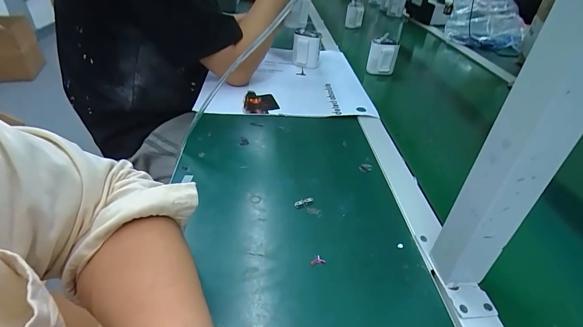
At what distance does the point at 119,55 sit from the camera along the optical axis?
687 mm

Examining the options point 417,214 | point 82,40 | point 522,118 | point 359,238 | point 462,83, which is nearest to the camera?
point 522,118

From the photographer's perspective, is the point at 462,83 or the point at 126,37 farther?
the point at 462,83

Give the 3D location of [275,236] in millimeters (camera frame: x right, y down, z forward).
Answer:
(-18, 82, 368)

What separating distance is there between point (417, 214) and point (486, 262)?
0.28 metres

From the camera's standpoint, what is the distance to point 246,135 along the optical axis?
20.94 inches

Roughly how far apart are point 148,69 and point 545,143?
714mm

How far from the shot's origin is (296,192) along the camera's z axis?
42.2cm

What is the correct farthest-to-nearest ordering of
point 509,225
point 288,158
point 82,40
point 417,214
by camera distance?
point 82,40, point 417,214, point 288,158, point 509,225

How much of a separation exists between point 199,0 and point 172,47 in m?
0.11

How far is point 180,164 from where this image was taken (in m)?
0.47

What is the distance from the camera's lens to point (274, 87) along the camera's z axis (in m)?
0.77

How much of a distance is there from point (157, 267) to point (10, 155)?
0.12m

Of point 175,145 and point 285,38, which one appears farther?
point 285,38

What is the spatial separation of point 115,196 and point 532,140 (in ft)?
1.08

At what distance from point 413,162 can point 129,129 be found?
1.19 m

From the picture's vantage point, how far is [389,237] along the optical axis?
0.37 metres

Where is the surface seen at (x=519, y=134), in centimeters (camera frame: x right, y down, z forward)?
(16.3, -2.1, 23.1)

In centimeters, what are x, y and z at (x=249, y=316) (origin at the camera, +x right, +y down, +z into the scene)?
(-3.7, 13.6, 28.9)

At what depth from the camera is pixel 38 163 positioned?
235mm

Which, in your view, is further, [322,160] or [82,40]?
[82,40]

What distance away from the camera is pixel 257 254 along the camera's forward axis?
34.3cm

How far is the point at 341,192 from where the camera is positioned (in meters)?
0.43
